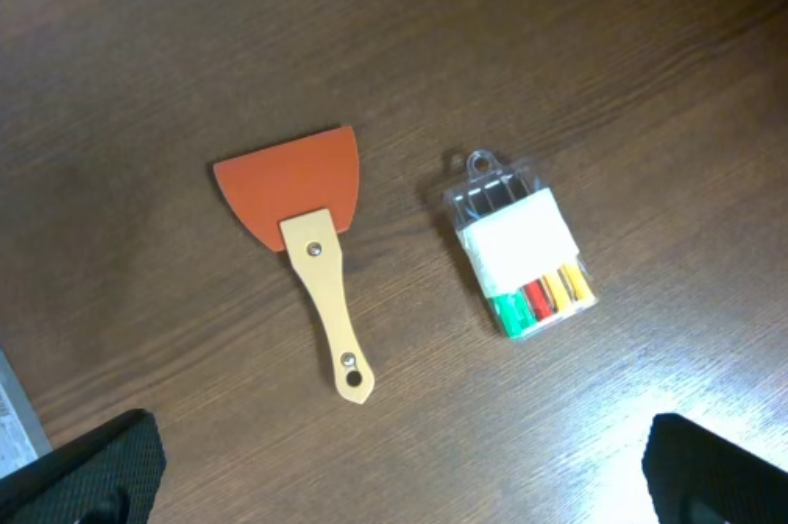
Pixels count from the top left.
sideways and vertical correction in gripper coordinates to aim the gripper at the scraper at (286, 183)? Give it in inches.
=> 3.1 inches left; 1.2 inches down.
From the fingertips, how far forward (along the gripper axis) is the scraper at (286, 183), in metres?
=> 0.262 metres.
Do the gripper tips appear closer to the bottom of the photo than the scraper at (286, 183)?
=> Yes.
